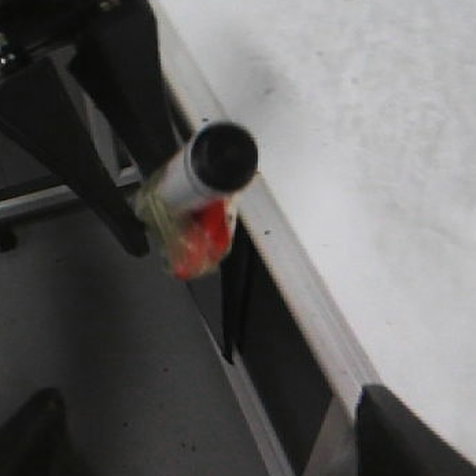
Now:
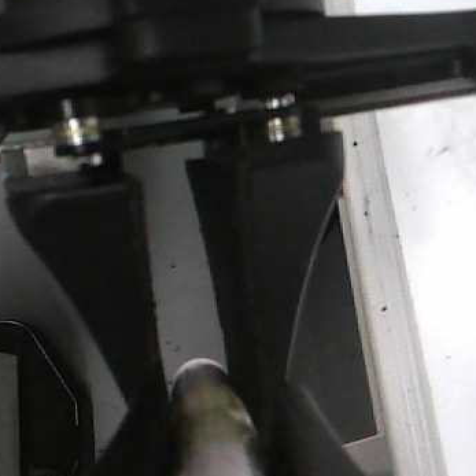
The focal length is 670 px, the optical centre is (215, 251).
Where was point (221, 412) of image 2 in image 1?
on the gripper
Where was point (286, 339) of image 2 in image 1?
moved
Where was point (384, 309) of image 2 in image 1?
[267, 232]
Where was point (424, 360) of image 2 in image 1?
[309, 257]
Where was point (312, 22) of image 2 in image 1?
moved
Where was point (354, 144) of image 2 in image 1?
[203, 122]
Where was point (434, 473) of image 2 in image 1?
[346, 343]
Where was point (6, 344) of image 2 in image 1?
out of view
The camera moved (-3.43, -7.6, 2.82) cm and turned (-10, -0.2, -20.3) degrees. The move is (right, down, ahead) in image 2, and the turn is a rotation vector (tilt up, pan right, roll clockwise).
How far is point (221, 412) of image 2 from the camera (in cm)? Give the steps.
Same point in image 1: it moves with the camera, so can't triangulate
Depth: about 10.0 cm
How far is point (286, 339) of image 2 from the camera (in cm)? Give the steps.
Same point in image 1: it moved, so can't triangulate
Depth: about 13.6 cm
